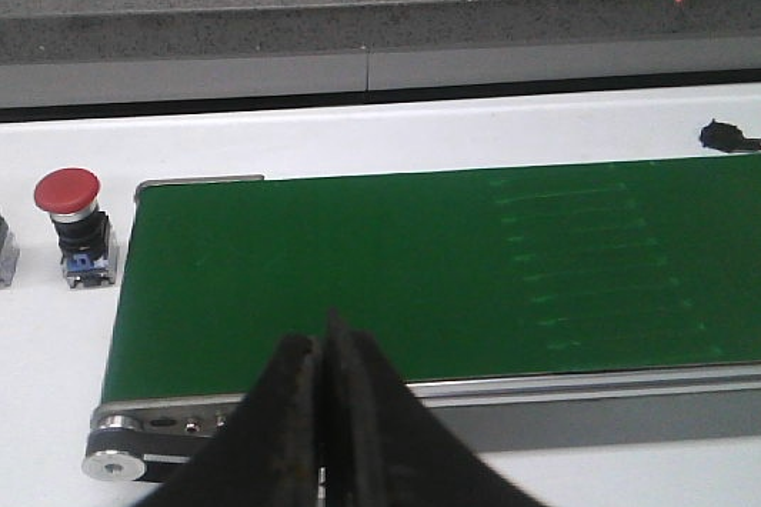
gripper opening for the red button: 3.7 centimetres
